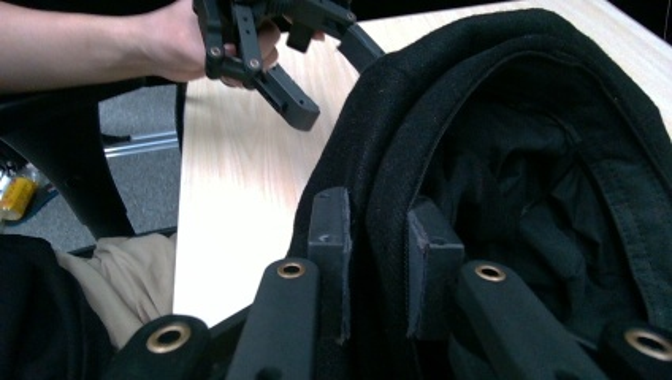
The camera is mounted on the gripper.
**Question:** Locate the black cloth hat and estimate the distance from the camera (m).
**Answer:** (476, 135), 0.148 m

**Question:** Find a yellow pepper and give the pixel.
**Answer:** I can't spot any yellow pepper.

